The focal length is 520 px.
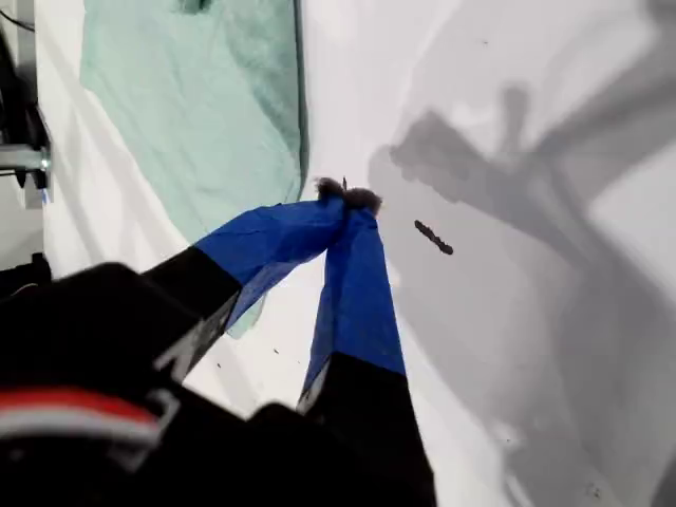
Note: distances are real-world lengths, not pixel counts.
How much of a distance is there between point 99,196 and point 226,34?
24.1 cm

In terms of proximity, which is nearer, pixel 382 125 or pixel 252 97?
pixel 382 125

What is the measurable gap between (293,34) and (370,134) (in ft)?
0.179

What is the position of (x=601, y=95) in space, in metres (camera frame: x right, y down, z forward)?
(0.071, -0.042, 0.139)

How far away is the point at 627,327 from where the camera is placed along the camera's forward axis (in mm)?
148

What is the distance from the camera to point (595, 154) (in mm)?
144

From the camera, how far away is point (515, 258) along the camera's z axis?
168 millimetres

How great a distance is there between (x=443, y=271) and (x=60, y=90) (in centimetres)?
38.4

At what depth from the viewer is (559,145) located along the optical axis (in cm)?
15.0

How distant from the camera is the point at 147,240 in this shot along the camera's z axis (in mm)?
375

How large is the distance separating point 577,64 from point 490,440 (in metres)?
0.131

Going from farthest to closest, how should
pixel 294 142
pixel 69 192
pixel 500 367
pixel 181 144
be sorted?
pixel 69 192, pixel 181 144, pixel 294 142, pixel 500 367

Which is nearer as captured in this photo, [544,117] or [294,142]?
[544,117]

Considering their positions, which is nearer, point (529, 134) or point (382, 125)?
point (529, 134)

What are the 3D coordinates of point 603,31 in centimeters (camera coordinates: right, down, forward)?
(7.0, -5.8, 13.6)

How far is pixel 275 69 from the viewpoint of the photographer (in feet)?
0.720

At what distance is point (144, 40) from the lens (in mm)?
300

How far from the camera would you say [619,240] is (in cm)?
14.4

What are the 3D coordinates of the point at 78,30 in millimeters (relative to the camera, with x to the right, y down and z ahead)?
(-185, -161, 377)

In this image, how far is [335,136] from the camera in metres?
0.216

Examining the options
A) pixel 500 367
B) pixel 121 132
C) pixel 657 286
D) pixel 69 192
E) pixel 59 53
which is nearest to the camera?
pixel 657 286

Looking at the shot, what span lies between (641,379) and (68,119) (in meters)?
0.444

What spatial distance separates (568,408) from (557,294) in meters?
0.038
